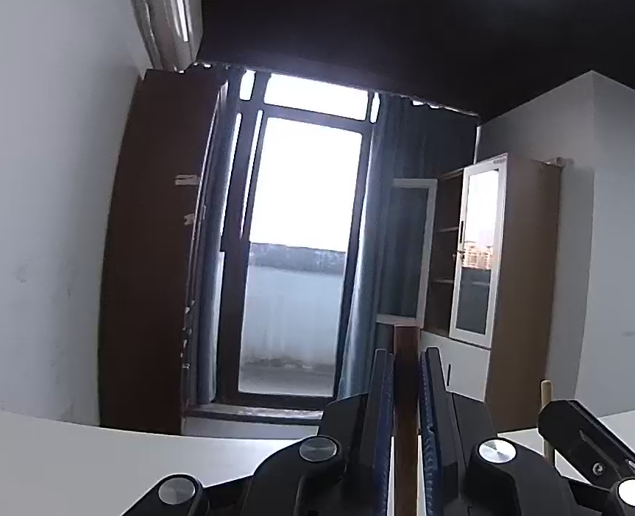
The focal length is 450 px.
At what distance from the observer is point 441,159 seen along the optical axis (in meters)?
3.261

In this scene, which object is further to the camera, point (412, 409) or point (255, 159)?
point (255, 159)

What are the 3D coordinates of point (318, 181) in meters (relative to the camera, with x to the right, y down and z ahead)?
(0.004, -0.571, 3.390)

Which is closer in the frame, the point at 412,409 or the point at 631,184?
the point at 412,409

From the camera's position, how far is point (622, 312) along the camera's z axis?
201.9 cm

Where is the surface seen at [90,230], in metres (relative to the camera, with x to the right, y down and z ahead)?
(-1.014, -0.117, 1.825)

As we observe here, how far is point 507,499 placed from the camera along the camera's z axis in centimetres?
6.6

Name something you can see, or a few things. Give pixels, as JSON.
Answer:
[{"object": "white table", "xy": [15, 491]}]

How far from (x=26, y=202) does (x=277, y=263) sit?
7.522ft

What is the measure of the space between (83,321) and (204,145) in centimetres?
100.9

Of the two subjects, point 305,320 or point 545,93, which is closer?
point 545,93

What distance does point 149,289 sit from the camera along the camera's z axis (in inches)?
82.75

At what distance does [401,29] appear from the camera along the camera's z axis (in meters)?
2.795

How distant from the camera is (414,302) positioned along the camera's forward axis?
3104 mm

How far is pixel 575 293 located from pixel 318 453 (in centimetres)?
241.4

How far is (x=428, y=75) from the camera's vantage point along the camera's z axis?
3.133 meters

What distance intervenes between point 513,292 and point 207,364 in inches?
82.87

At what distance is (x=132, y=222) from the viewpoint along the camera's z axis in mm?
2093
